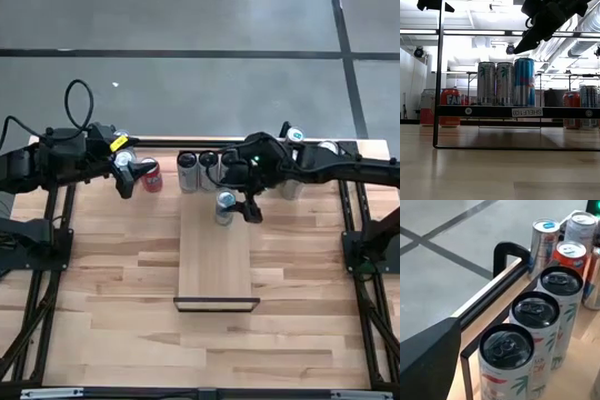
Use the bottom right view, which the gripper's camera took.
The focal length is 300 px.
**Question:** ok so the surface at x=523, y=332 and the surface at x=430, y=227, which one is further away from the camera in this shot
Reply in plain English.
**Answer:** As for the surface at x=523, y=332 and the surface at x=430, y=227, the farther away is the surface at x=430, y=227.

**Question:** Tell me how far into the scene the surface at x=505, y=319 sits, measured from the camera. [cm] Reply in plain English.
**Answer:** From the look of it, the surface at x=505, y=319 is 35.7 centimetres from the camera.

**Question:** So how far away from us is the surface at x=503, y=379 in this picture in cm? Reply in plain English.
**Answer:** The surface at x=503, y=379 sits 28.7 centimetres from the camera.

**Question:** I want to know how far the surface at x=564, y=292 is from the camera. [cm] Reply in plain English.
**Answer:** In camera coordinates, the surface at x=564, y=292 has a depth of 35.6 centimetres.

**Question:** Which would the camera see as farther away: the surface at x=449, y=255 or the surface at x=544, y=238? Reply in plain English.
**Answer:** As for the surface at x=449, y=255 and the surface at x=544, y=238, the farther away is the surface at x=449, y=255.

